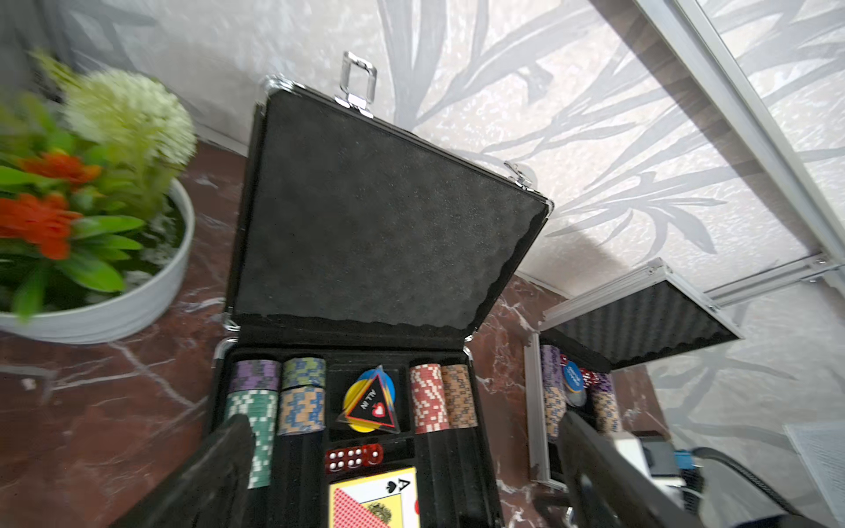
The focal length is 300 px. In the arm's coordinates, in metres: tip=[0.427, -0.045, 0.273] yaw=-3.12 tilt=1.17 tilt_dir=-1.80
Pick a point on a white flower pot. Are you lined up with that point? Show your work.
White flower pot: at (112, 320)
Going straight down, the gripper lands at: (279, 472)
Error right in the image ≈ -0.138 m
Error up in the image ≈ 0.072 m
Image right, in the arm's axes = (cos(yaw), sin(yaw)) = (cos(-3.12), sin(-3.12)) = (-1.000, -0.022)
Image up, in the arm's axes = (-sin(yaw), cos(yaw)) = (0.022, -1.000)
Move = error right × image right + error up × image up = -0.138 × (-1.000, -0.022) + 0.072 × (0.022, -1.000) = (0.140, -0.069) m
Goal = tip + move = (0.427, -0.045) + (0.140, -0.069) = (0.567, -0.114) m
Distance to move = √(0.140² + (-0.069)²) = 0.156 m
Lined up (within 0.02 m)? 0.156 ≥ 0.02, so no
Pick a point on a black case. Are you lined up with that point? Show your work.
Black case: at (385, 237)
Going straight down, the gripper lands at: (279, 472)
Error right in the image ≈ 0.028 m
Error up in the image ≈ 0.172 m
Image right, in the arm's axes = (cos(yaw), sin(yaw)) = (cos(-3.12), sin(-3.12)) = (-1.000, -0.022)
Image up, in the arm's axes = (-sin(yaw), cos(yaw)) = (0.022, -1.000)
Move = error right × image right + error up × image up = 0.028 × (-1.000, -0.022) + 0.172 × (0.022, -1.000) = (-0.024, -0.173) m
Goal = tip + move = (0.427, -0.045) + (-0.024, -0.173) = (0.403, -0.218) m
Distance to move = √((-0.024)² + (-0.173)²) = 0.175 m
Lined up (within 0.02 m)? 0.175 ≥ 0.02, so no
